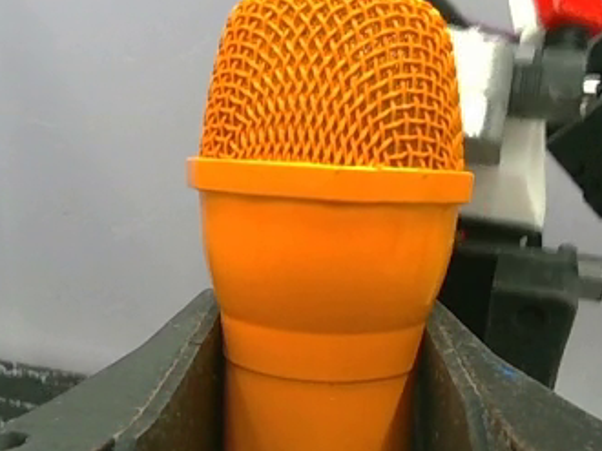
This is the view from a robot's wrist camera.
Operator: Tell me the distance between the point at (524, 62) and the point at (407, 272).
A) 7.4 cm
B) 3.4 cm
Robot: A
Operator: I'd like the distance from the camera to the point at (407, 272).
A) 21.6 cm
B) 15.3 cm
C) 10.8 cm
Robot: C
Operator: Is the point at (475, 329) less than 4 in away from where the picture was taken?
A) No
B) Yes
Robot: A
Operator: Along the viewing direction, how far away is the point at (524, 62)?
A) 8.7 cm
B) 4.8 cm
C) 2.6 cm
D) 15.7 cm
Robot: D
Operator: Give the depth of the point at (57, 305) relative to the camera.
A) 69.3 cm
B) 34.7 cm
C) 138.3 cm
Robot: A
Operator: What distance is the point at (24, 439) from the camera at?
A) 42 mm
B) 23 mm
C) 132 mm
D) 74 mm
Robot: D
